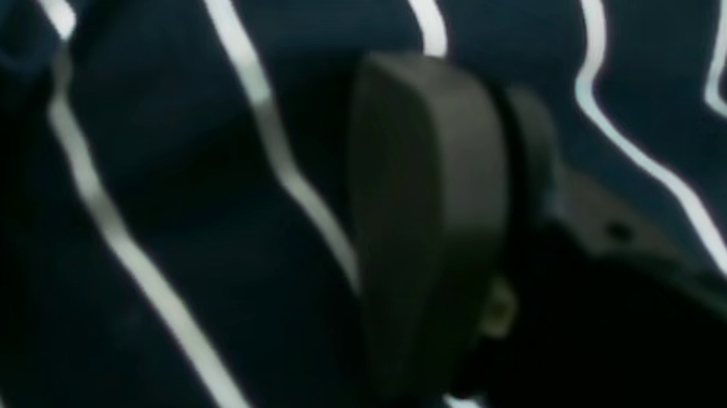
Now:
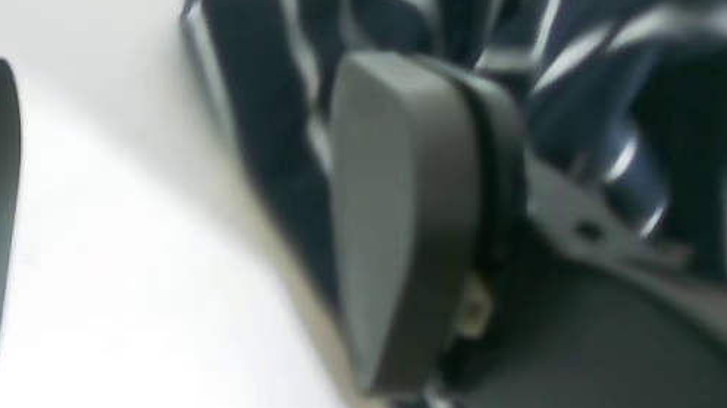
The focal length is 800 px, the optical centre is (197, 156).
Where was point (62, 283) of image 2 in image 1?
out of view
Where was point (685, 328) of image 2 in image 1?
on the gripper
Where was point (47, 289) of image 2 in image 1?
out of view
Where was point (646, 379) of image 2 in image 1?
on the gripper
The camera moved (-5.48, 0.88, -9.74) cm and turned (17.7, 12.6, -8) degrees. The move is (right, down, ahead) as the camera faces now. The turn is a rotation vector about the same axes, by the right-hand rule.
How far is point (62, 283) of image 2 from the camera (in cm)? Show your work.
Same point in image 1: out of view, so can't triangulate
Estimated depth ≈ 18.2 cm
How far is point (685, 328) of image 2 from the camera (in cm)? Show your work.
Same point in image 1: it moves with the camera, so can't triangulate
Estimated depth ≈ 6.5 cm
